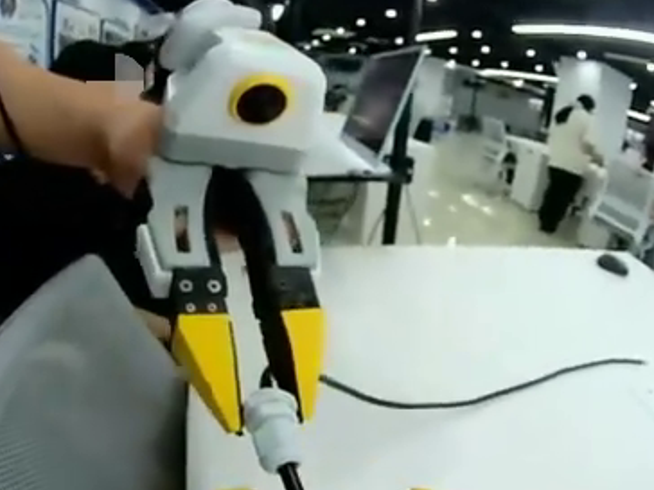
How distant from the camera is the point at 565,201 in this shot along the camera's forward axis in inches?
132.42

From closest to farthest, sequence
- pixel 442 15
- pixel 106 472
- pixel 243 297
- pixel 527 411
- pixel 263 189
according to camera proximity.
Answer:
pixel 263 189 < pixel 106 472 < pixel 527 411 < pixel 243 297 < pixel 442 15

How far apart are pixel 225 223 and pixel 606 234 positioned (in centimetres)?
362.1

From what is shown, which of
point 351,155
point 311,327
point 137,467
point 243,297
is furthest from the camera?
point 351,155

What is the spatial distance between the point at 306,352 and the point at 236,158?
10.0 centimetres

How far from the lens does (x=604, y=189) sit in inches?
100.87

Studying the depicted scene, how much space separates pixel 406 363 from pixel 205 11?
0.405 m

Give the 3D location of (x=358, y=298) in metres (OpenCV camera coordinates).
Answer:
(0.046, 0.078, 0.551)

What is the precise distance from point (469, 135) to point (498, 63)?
1667mm

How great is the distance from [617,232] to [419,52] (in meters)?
2.872

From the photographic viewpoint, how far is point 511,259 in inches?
29.47

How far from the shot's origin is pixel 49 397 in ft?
0.677

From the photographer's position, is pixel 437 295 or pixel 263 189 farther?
pixel 437 295

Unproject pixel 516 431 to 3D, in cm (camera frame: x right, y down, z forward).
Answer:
(20.6, 19.0, 33.4)

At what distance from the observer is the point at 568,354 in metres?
0.462

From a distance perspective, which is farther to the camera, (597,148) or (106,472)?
(597,148)

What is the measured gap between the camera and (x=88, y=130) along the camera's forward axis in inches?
9.02

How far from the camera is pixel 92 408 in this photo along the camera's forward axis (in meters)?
0.241

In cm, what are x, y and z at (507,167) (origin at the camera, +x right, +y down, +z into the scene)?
(229.0, -106.1, 443.7)

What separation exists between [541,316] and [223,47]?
602 millimetres

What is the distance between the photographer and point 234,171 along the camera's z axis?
194mm

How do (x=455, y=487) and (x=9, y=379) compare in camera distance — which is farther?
(x=455, y=487)

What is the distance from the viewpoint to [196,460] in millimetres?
281
